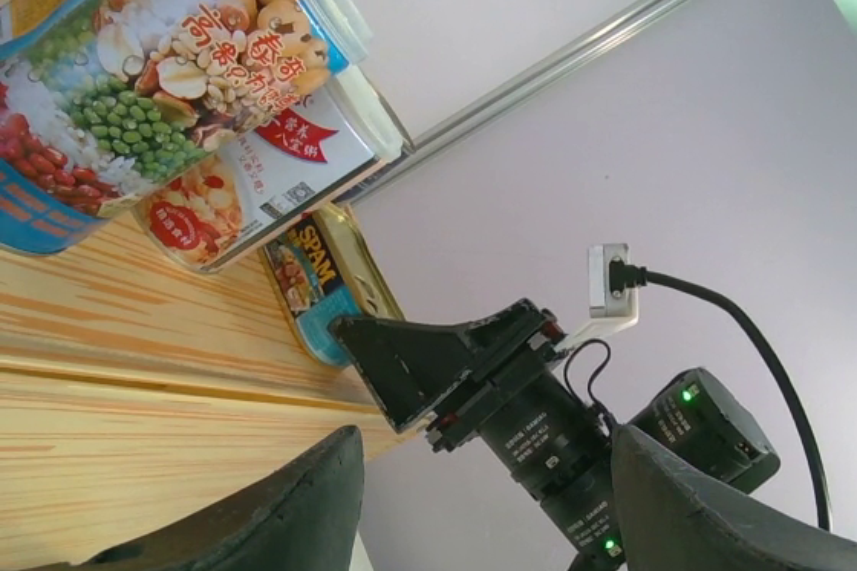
For a grab at the centre of this view, which way would the grab be too far relative to the white-lidded can located at <286, 167>, left or right? Return JSON. Answer: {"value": "right"}
Does the white-lidded can located at <286, 167> miss out on being the less distant of it and the tall can located at <124, 89> from the lens? Return JSON. Answer: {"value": "yes"}
Sorting the image centre and the white-lidded can located at <286, 167> by x ascending, which comes first, the object or the centre? Return JSON. Answer: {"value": "the object"}
Relative to the white-lidded can located at <286, 167>, does the tall can located at <124, 89> belong to the foreground or the background of the shot? Return JSON. Answer: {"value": "the foreground"}
